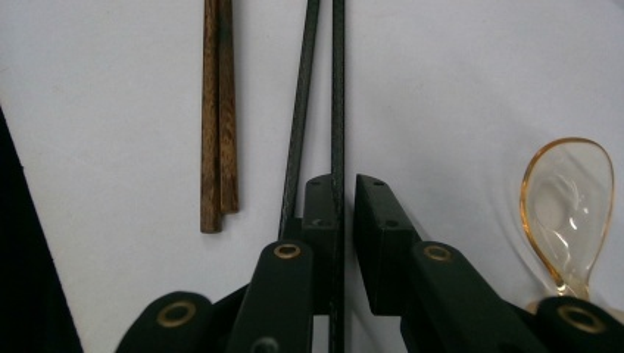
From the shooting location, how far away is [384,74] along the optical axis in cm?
12.9

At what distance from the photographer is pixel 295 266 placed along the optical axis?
61mm

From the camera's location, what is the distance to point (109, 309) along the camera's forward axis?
0.345ft

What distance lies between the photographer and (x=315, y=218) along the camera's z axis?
7.5 centimetres

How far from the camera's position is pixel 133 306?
0.105 m

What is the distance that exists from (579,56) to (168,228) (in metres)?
0.171

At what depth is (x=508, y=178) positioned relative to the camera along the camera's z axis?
11.2 centimetres

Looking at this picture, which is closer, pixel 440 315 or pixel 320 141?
pixel 440 315

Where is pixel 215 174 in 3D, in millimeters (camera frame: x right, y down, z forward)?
(-34, -1, 112)

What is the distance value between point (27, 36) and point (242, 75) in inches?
4.18

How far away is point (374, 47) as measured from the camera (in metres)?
0.134

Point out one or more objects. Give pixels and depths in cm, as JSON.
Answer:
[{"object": "amber spoon", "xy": [565, 205], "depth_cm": 10.8}, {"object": "brown wooden chopsticks", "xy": [220, 111], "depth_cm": 12.1}, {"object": "black chopsticks", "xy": [337, 88], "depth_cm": 12.7}]

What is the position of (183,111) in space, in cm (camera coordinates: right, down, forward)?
(-5.2, -2.7, 12.9)

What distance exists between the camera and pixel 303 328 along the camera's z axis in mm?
47

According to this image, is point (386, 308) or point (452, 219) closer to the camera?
point (386, 308)

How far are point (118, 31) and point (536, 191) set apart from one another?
184 millimetres

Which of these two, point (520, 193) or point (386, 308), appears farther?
point (520, 193)

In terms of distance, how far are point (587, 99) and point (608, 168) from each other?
2.8 centimetres
